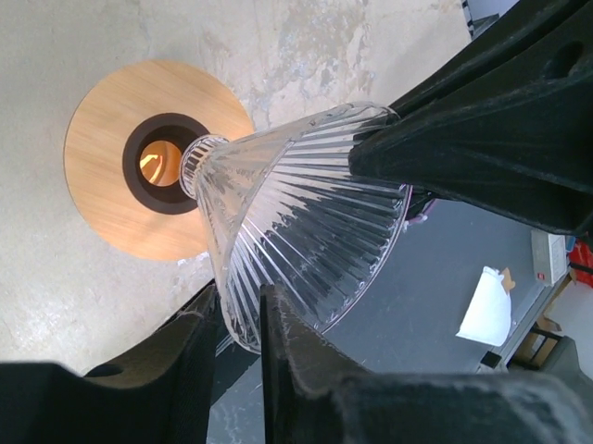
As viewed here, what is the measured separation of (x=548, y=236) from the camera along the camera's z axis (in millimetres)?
777

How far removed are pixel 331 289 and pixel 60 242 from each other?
26.6 cm

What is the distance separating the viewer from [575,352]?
6.934 feet

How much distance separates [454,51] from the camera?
0.597 metres

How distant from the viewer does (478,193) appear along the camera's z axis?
141mm

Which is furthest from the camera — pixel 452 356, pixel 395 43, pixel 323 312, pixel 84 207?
pixel 452 356

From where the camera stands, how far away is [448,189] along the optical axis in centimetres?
14.4

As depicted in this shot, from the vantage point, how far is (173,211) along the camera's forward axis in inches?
9.41

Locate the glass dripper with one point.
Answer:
(296, 217)

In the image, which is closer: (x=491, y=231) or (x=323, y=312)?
(x=323, y=312)

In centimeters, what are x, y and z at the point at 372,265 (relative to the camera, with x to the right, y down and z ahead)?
(3.3, 2.0, 17.9)

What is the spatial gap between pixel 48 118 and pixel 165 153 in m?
0.140

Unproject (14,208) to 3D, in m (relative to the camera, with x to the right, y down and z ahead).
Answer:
(-0.228, -0.011, 0.304)

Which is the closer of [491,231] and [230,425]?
[230,425]

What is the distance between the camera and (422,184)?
0.482 feet

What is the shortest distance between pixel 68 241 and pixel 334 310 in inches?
10.51

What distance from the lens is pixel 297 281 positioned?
0.575 feet

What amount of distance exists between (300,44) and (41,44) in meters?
0.256

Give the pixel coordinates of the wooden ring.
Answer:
[100, 166]
